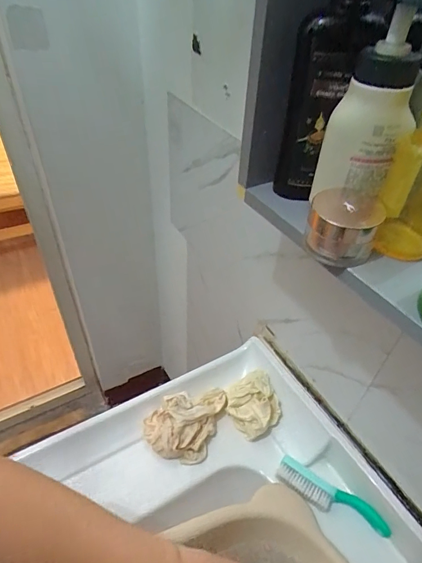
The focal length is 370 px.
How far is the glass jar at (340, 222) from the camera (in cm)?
32.7
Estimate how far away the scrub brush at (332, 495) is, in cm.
52.8
